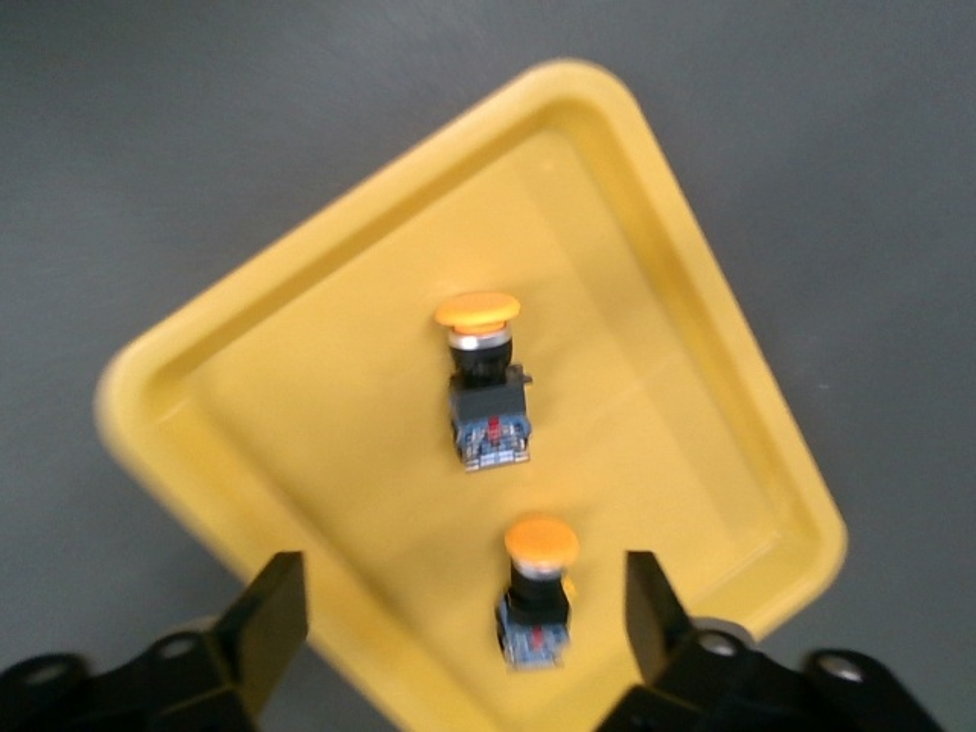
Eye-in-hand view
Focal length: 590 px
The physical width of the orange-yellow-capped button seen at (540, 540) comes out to 4.0 centimeters.
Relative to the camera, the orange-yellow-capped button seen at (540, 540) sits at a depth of 31.6 centimeters.
